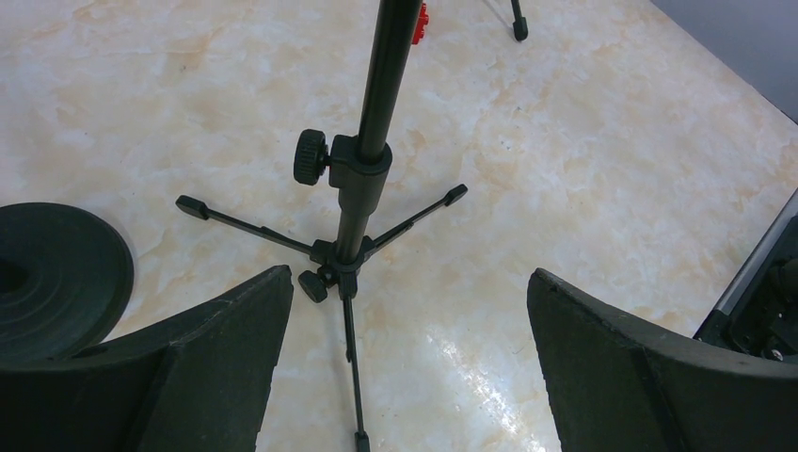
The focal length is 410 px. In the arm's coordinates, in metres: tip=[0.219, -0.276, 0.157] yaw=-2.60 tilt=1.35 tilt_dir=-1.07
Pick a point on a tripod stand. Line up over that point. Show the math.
Tripod stand: at (359, 159)
Where the gripper would land: (362, 351)
Offset right in the picture ≈ -0.021 m
Offset up in the picture ≈ 0.041 m
Picture right, in the arm's axes = (cos(yaw), sin(yaw)) = (cos(-2.60), sin(-2.60)) = (-0.857, -0.516)
Picture up, in the arm's axes = (-sin(yaw), cos(yaw)) = (0.516, -0.857)
Move = offset right × picture right + offset up × picture up = -0.021 × (-0.857, -0.516) + 0.041 × (0.516, -0.857) = (0.039, -0.024) m
Target = tip + move = (0.219, -0.276) + (0.039, -0.024) = (0.258, -0.300) m
Distance to move = √(0.039² + (-0.024)²) = 0.046 m
Lined up before moving (within 0.02 m)? 0.046 ≥ 0.02, so no
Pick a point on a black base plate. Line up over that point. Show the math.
Black base plate: at (65, 253)
Where the gripper would land: (362, 351)
Offset right in the picture ≈ -0.187 m
Offset up in the picture ≈ 0.045 m
Picture right, in the arm's axes = (cos(yaw), sin(yaw)) = (cos(-2.60), sin(-2.60)) = (-0.857, -0.516)
Picture up, in the arm's axes = (-sin(yaw), cos(yaw)) = (0.516, -0.857)
Move = offset right × picture right + offset up × picture up = -0.187 × (-0.857, -0.516) + 0.045 × (0.516, -0.857) = (0.183, 0.058) m
Target = tip + move = (0.219, -0.276) + (0.183, 0.058) = (0.402, -0.218) m
Distance to move = √(0.183² + 0.058²) = 0.192 m
Lined up before moving (within 0.02 m)? 0.192 ≥ 0.02, so no
